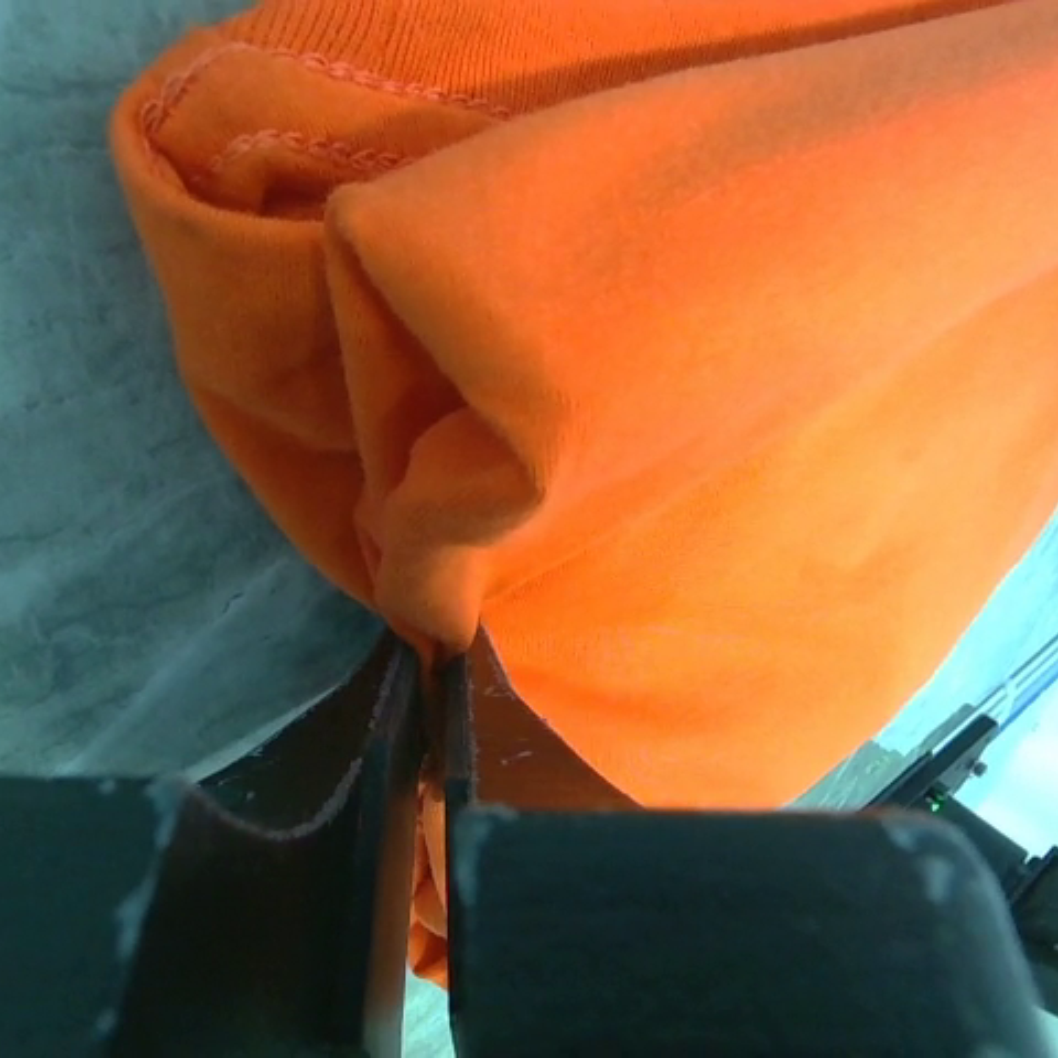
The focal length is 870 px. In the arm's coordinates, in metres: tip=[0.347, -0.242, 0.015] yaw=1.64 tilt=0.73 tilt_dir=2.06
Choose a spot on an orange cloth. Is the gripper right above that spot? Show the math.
Orange cloth: pixel (679, 342)
Spot straight below the gripper: (418, 619)
Error right in the image: about 0.019 m
Error up in the image: about 0.058 m
Image right, in the arm's axes = (cos(yaw), sin(yaw)) = (cos(1.64), sin(1.64)) = (-0.069, 0.998)
Image up, in the arm's axes = (-sin(yaw), cos(yaw)) = (-0.998, -0.069)
Move = error right * image right + error up * image up = 0.019 * (-0.069, 0.998) + 0.058 * (-0.998, -0.069) = (-0.059, 0.015) m
Target = tip + move = (0.347, -0.242) + (-0.059, 0.015) = (0.288, -0.227) m
Length of the move = sqrt((-0.059)^2 + 0.015^2) = 0.061 m
Lined up (within 0.02 m)? 0.061 >= 0.02, so no
